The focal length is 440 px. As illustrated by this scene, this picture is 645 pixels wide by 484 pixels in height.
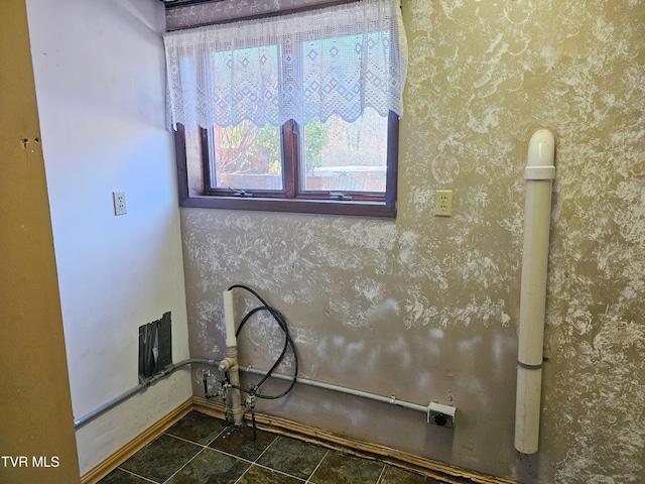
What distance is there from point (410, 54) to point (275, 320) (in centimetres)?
135

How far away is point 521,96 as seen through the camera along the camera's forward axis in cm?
158

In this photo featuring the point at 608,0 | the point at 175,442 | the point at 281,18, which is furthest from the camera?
the point at 175,442

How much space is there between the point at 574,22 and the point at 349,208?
1045 mm

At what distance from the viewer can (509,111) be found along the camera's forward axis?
160 centimetres

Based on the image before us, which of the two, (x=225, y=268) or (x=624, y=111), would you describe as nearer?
(x=624, y=111)

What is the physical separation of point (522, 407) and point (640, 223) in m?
0.79

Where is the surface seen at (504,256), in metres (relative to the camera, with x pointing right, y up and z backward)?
(0.71, -0.06, -1.70)

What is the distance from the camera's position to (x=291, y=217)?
2.07 meters

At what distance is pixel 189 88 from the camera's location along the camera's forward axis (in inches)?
81.9

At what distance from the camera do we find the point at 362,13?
1700 mm

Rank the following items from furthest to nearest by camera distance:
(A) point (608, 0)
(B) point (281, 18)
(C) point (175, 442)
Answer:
(C) point (175, 442) → (B) point (281, 18) → (A) point (608, 0)

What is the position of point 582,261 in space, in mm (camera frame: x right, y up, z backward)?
(939, -71, -1585)

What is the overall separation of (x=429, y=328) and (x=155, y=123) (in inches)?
63.9

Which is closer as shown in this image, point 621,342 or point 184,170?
point 621,342

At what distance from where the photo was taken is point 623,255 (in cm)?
154

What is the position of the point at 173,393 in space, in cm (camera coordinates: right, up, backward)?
(-80, -82, -237)

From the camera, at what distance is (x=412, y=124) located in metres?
1.76

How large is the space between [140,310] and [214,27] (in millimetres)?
1379

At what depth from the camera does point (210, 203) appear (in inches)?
88.4

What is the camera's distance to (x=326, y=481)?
1911mm

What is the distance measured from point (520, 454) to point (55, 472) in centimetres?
175

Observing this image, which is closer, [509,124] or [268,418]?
[509,124]
